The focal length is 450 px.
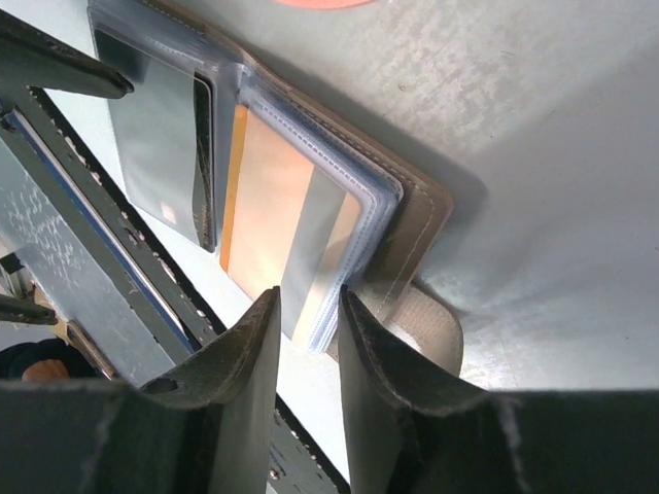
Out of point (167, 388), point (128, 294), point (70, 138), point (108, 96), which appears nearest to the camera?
point (167, 388)

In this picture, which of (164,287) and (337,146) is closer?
(337,146)

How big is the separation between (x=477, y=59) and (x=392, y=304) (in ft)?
0.252

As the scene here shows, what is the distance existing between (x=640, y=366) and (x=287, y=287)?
10.9cm

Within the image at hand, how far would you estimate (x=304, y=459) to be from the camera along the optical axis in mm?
300

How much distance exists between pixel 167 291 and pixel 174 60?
19.9cm

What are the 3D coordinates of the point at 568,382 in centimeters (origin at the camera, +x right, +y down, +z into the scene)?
(6.8, 3.9, 12.8)

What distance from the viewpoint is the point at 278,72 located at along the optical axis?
137 millimetres

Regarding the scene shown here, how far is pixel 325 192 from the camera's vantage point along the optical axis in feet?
0.419

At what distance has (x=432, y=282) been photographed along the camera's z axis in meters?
0.142

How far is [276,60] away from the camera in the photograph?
135 millimetres

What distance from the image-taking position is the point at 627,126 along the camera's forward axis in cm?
8.7

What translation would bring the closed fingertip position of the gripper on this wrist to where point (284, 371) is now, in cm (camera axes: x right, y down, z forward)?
(-1.8, 5.3, 10.2)

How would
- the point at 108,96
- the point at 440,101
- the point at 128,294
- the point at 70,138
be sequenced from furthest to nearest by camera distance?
the point at 128,294 → the point at 70,138 → the point at 108,96 → the point at 440,101

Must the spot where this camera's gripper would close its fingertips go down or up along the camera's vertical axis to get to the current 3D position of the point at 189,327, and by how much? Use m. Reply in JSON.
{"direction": "down", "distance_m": 0.041}

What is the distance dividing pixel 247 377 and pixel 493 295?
0.082 m

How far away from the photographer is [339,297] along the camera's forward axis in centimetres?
13.9

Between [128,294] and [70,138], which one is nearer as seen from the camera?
[70,138]

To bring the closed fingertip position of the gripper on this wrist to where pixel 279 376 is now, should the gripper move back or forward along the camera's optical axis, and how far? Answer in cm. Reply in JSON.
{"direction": "forward", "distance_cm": 10.9}

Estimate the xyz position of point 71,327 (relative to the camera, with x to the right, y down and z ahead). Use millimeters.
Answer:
(-372, 116, 621)

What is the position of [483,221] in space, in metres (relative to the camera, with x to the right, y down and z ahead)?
(0.041, -0.007, 0.119)

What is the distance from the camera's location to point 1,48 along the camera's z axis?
5.49 inches

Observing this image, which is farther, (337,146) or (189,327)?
(189,327)

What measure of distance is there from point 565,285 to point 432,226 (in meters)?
0.036

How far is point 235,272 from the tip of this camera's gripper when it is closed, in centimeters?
5.3

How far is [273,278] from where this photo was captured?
17.1cm

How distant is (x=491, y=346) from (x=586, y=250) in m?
0.047
